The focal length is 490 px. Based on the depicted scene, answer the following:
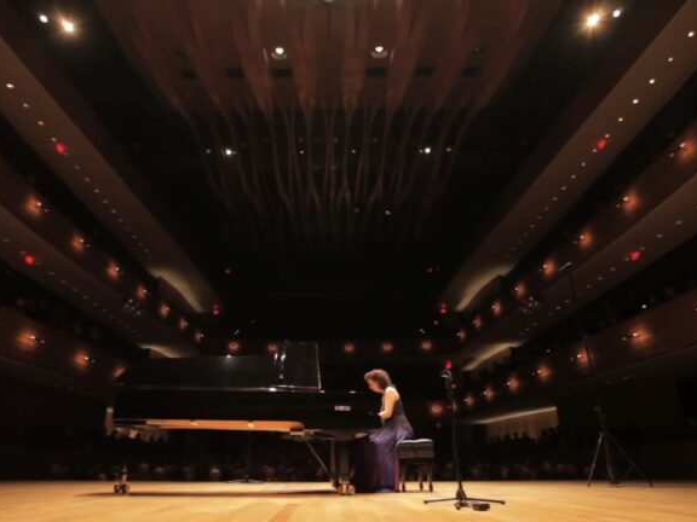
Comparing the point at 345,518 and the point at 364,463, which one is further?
the point at 364,463

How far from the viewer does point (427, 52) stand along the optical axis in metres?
7.96

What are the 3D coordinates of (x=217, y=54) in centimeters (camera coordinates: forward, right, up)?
(718, -196, 307)

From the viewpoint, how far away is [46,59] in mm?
7945

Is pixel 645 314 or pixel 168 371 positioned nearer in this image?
pixel 168 371

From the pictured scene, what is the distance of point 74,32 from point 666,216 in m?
10.7

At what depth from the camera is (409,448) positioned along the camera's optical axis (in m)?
4.74

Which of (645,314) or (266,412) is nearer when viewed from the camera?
(266,412)

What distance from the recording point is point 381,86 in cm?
837

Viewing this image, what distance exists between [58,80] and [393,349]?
13.4 metres

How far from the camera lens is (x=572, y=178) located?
10680 millimetres

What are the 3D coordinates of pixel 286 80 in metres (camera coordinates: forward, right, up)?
(8.23, -1.07, 3.06)

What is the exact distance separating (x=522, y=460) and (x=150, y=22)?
11.1 metres

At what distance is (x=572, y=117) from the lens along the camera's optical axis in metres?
9.34

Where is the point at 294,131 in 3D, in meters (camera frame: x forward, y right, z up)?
(9.56, -1.07, 2.56)

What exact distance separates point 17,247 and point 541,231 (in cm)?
1241

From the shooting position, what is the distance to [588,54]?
8.71m

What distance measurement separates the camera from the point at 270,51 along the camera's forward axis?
7503 mm

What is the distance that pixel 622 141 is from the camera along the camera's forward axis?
9808mm

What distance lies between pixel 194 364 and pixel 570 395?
12.8 m

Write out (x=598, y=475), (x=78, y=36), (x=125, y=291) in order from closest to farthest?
(x=78, y=36)
(x=598, y=475)
(x=125, y=291)

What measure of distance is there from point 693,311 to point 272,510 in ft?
29.2

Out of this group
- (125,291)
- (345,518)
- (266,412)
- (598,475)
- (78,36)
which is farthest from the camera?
(125,291)
